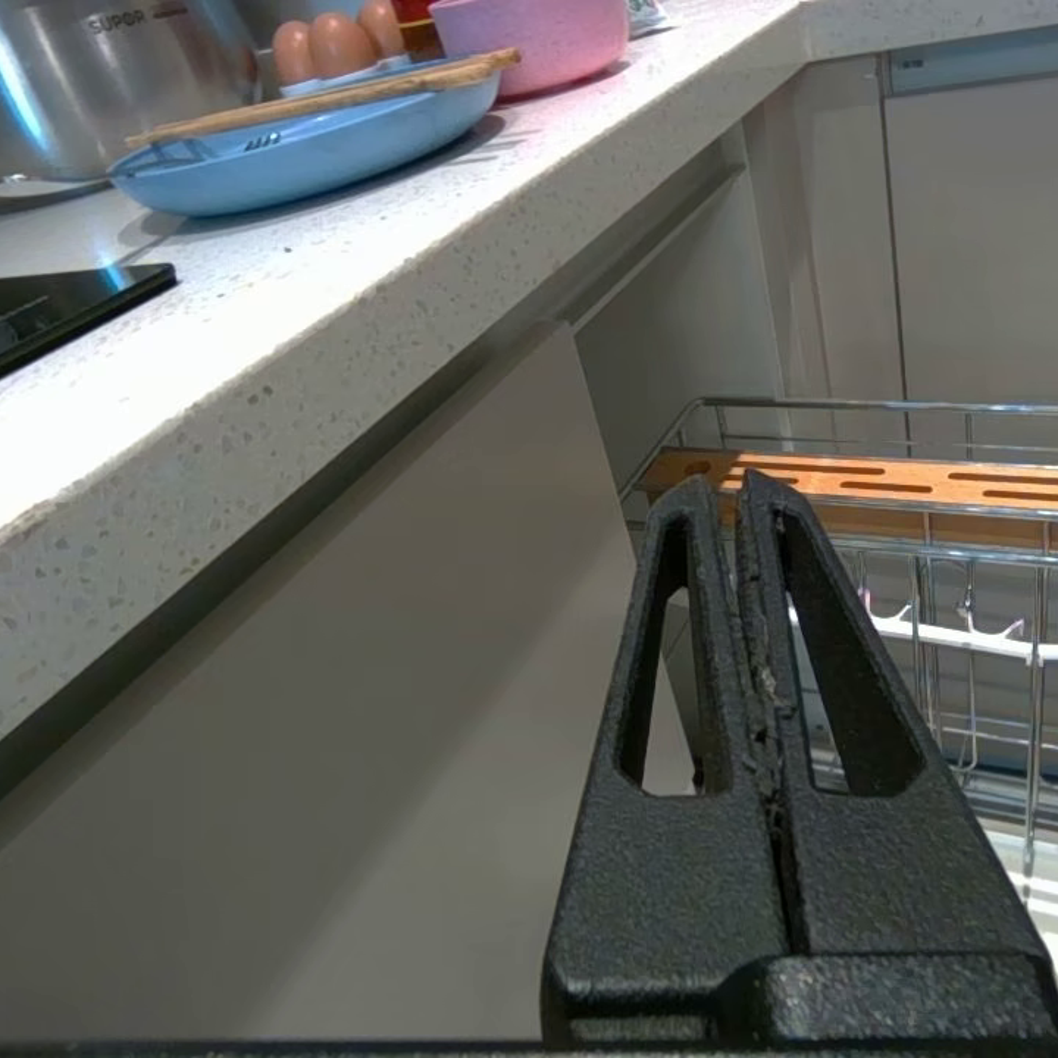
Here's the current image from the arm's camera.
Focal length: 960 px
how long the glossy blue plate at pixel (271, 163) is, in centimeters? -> Approximately 16.2 cm.
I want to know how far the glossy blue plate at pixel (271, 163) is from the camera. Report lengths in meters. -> I'd estimate 0.406 m.
